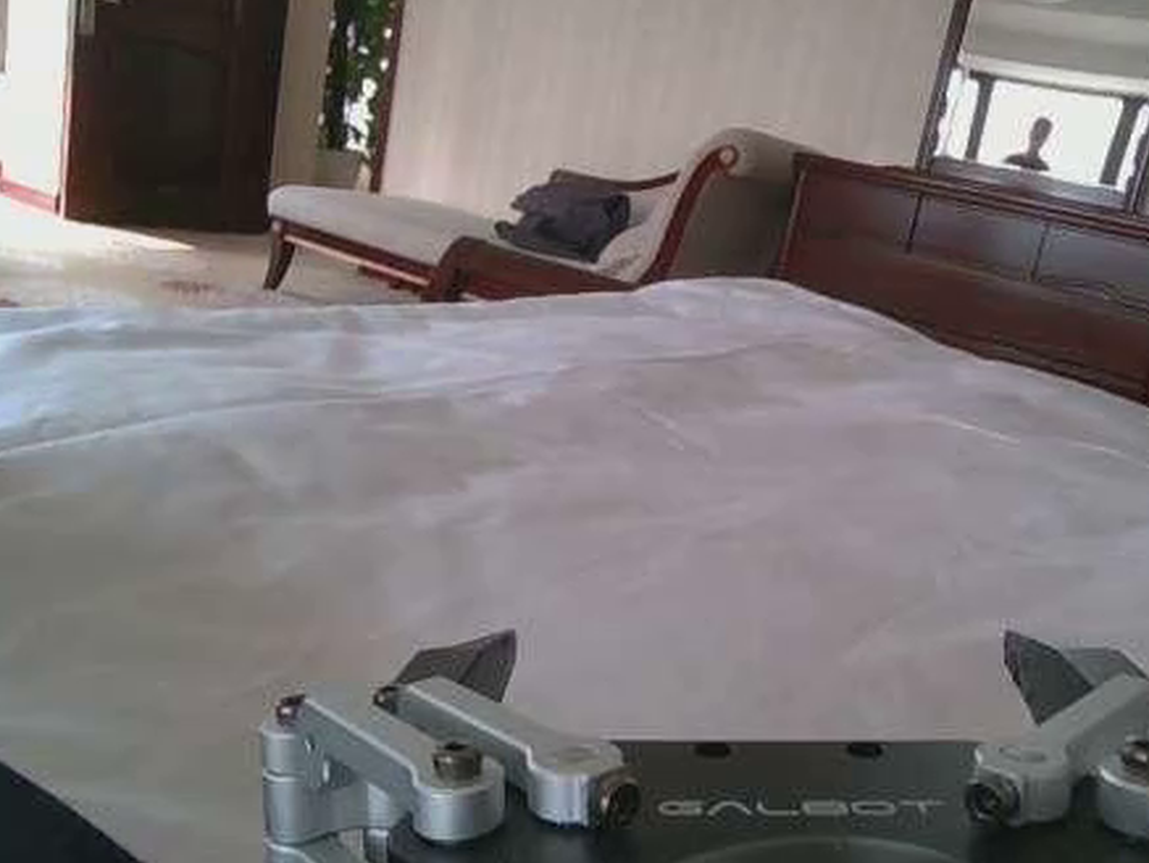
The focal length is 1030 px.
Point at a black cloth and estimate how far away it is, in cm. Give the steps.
Position in the image: (571, 217)
Edges: (514, 207), (623, 228)
Size in the image = √((623 − 514)² + (228 − 207)²) = 111 px
Physical size ≈ 38.5 cm
Distance = focal length × physical size / size in the image = 1030 × 38.5 / 111 = 357.3 cm
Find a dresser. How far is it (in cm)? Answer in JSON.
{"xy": [1060, 288], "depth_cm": 274.3}
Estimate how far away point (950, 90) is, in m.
3.241
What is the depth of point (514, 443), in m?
0.575
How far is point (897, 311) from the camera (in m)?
2.948
